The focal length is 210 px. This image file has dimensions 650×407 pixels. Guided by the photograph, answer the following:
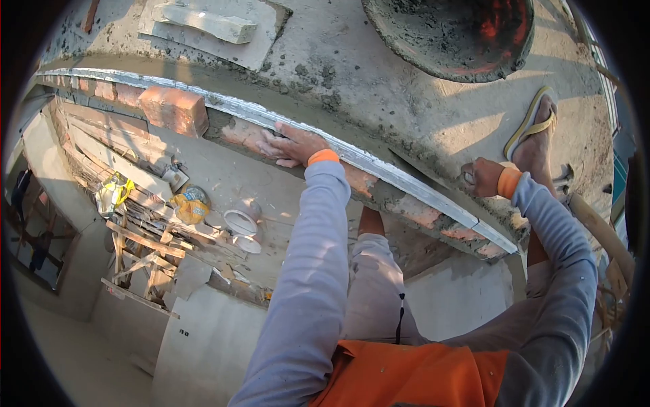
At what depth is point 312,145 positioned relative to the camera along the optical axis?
35.6 centimetres

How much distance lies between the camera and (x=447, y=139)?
1.381ft

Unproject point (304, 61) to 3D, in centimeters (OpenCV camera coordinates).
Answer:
(-4.1, -29.1, 35.2)

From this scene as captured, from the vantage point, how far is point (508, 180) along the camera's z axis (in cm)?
27.2

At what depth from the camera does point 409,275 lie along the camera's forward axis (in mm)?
1201

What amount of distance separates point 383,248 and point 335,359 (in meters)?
0.483

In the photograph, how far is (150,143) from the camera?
3.368 feet

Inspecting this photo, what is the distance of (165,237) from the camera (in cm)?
154.9

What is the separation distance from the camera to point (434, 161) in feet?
1.553

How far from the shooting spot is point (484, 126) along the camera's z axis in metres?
0.363

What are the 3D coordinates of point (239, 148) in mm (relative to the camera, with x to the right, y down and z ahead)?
(-203, -132, 456)

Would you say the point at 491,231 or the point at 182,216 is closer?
the point at 491,231

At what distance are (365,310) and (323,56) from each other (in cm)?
62.0

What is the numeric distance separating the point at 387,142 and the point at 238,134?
347 millimetres

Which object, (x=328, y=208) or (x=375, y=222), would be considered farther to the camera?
(x=375, y=222)

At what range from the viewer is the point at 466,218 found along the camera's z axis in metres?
0.465

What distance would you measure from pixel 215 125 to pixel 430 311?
1.194 meters

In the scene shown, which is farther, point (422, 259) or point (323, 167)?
point (422, 259)

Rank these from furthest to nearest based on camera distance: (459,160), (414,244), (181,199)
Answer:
(414,244), (181,199), (459,160)

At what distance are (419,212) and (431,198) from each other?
7.9cm

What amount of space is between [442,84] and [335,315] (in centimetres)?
45.8

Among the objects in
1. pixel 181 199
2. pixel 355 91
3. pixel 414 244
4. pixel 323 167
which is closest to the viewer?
pixel 323 167

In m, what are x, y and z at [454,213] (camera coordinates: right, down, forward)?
(0.333, 0.024, 0.461)
